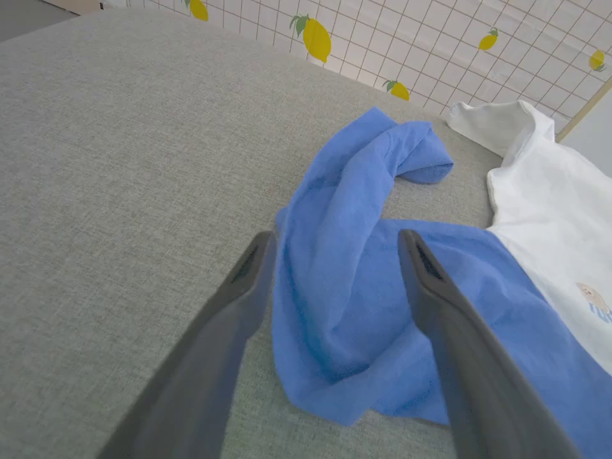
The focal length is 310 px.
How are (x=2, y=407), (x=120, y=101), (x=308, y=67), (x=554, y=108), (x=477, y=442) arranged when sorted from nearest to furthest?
(x=477, y=442) → (x=2, y=407) → (x=120, y=101) → (x=308, y=67) → (x=554, y=108)

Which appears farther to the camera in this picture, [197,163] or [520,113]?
[520,113]

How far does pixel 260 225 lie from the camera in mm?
189

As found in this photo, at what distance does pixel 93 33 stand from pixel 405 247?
0.35 m

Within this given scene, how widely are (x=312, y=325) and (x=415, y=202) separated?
0.430 feet

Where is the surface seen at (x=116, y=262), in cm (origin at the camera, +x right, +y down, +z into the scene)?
(-9.2, 1.6, 15.7)

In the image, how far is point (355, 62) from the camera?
0.81 meters

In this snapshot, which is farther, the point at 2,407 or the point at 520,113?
the point at 520,113

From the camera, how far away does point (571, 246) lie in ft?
0.78

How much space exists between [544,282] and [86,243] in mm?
276

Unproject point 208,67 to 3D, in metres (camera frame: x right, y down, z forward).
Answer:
(-0.091, -0.152, 0.293)

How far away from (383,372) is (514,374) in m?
0.08

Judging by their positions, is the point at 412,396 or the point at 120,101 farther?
the point at 120,101

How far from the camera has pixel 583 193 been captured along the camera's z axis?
0.27 metres

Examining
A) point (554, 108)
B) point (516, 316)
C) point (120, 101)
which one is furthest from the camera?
point (554, 108)

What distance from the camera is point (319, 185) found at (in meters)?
0.21

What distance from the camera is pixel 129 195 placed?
0.18m

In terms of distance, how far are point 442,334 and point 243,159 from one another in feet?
0.58

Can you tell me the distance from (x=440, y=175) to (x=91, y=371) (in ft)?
0.83

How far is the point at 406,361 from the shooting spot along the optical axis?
0.455ft

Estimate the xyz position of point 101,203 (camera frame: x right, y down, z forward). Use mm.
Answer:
(-111, -15, 174)

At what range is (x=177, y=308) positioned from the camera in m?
0.15

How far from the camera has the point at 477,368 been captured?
7.2 cm
